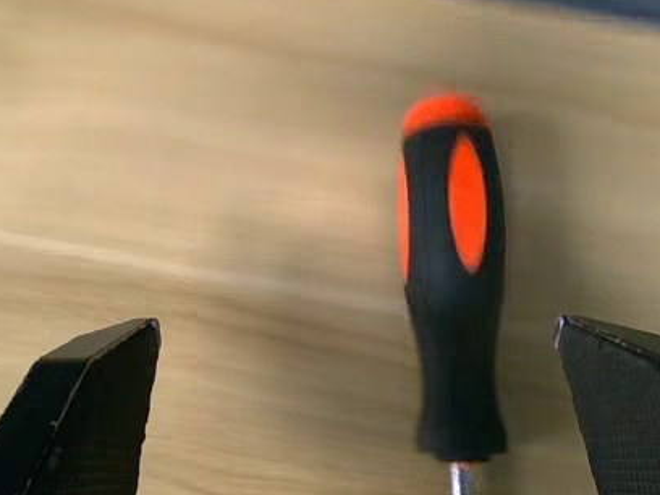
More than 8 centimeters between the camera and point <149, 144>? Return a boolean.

true

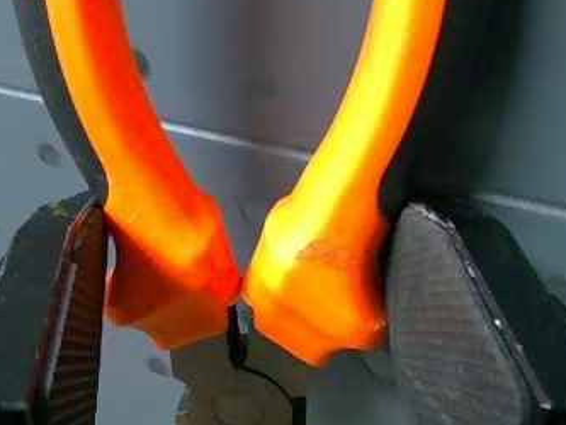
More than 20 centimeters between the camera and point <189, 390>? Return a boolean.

false

